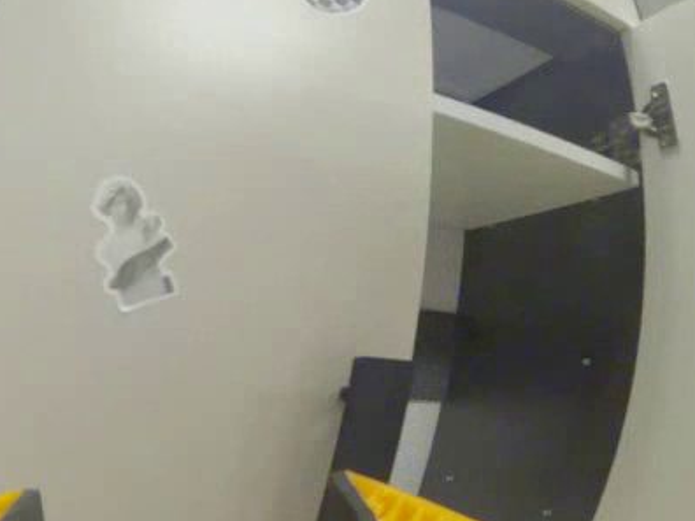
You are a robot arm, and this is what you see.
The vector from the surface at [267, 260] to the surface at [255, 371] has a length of 0.06 m.
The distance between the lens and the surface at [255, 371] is 0.26 m.
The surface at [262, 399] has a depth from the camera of 0.26 m.
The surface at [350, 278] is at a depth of 0.29 m.
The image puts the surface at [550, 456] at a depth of 0.48 m.
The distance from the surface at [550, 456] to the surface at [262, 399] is 0.35 m.
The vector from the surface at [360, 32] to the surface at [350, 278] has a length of 0.16 m.
